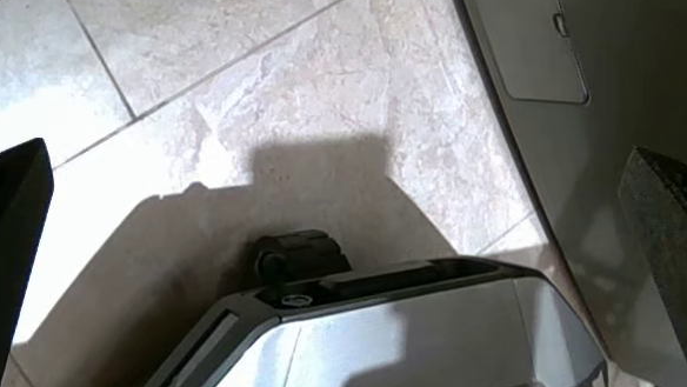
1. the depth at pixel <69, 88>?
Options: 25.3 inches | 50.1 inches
25.3 inches
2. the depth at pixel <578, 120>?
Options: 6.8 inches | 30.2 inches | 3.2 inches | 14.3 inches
30.2 inches
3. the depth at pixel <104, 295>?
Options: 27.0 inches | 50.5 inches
27.0 inches
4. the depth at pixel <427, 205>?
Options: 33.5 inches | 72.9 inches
33.5 inches
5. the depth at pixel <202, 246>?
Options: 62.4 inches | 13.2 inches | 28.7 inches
28.7 inches
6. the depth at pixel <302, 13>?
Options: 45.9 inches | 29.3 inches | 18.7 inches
29.3 inches
